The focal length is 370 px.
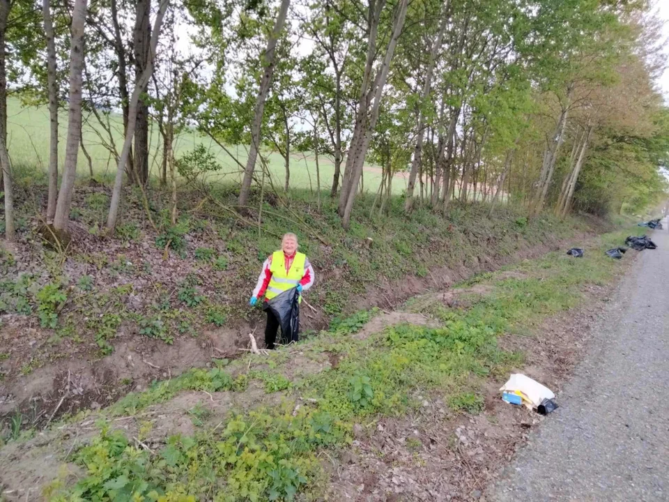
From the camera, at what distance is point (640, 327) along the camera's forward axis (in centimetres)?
680

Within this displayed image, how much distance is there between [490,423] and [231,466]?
101 inches

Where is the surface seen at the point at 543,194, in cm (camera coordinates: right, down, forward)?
(1144, -308, 2038)

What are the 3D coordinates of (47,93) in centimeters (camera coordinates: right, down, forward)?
(-518, -283, 670)

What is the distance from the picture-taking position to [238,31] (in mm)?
7297

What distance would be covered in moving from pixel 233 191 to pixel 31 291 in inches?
181

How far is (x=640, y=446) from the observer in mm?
3549

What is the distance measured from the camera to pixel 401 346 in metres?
4.97

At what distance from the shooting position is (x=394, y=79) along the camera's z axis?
491 inches

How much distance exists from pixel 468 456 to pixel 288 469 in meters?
1.67

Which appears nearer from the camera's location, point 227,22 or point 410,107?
point 227,22

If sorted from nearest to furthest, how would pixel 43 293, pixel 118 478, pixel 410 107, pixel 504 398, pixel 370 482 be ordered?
1. pixel 118 478
2. pixel 370 482
3. pixel 504 398
4. pixel 43 293
5. pixel 410 107

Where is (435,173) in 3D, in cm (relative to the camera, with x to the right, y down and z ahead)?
(391, -297, 1434)

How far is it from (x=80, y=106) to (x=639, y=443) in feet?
25.7

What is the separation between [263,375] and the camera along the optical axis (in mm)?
4168

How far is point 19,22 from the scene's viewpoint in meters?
5.98

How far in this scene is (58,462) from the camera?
8.84ft

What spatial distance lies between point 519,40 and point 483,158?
7.05 meters

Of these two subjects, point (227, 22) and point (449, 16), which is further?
point (449, 16)

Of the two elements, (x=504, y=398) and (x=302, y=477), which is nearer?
(x=302, y=477)

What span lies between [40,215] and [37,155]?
2.42 metres

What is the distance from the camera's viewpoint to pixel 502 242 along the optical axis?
51.3ft

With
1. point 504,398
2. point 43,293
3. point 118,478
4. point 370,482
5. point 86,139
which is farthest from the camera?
point 86,139
